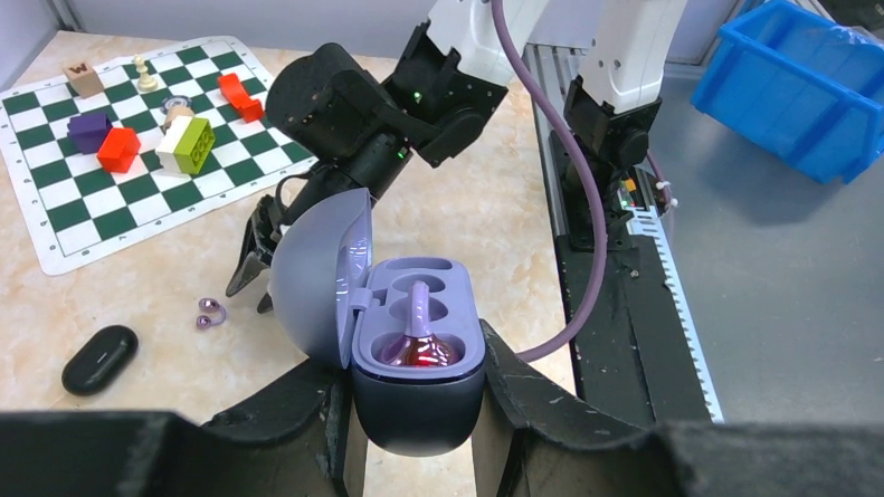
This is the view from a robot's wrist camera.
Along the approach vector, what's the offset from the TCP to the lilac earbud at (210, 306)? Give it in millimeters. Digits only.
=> 187
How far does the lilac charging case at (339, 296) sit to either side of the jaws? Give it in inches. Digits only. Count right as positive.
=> -0.6
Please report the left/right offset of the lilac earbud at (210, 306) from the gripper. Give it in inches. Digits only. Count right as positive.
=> -7.8
